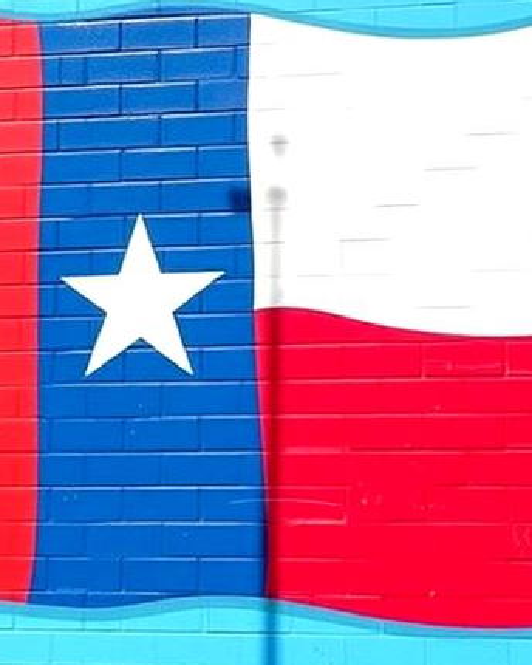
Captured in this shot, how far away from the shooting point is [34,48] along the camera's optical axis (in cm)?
602

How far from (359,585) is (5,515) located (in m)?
1.67

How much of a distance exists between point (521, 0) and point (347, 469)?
224 cm

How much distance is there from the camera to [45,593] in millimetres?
5769

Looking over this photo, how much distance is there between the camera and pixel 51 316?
590 centimetres

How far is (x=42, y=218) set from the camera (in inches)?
234

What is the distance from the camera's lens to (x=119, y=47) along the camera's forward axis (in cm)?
594

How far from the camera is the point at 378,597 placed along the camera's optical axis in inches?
216

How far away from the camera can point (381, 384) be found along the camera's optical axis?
5.59m

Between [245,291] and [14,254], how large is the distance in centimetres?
112

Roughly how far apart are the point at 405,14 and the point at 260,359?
170 cm

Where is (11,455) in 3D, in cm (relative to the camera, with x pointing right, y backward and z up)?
(-118, -588, -57)

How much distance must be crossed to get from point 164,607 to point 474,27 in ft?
9.70

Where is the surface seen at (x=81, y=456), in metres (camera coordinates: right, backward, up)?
(-0.85, -5.81, -0.57)

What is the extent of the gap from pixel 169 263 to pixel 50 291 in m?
0.58

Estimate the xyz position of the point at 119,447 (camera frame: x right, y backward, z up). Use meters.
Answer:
(-0.67, -5.78, -0.53)

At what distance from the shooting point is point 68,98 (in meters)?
5.97

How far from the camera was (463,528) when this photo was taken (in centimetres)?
547
